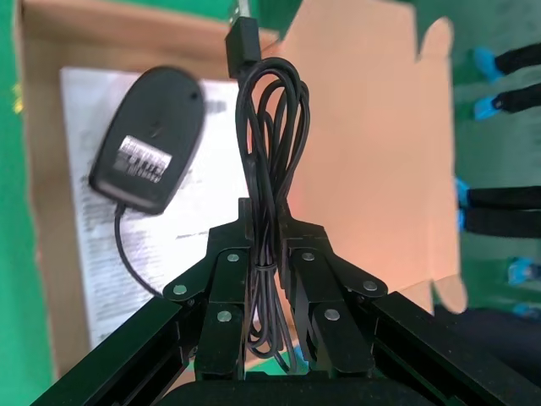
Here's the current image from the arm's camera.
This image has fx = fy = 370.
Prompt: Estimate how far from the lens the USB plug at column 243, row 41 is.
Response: 0.143 m

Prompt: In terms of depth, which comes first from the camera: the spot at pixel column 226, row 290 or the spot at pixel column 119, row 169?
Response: the spot at pixel column 226, row 290

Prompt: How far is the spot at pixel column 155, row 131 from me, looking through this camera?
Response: 0.257 m

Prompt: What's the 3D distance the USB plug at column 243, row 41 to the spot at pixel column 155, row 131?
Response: 0.135 m

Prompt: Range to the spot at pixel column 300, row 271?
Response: 0.109 m

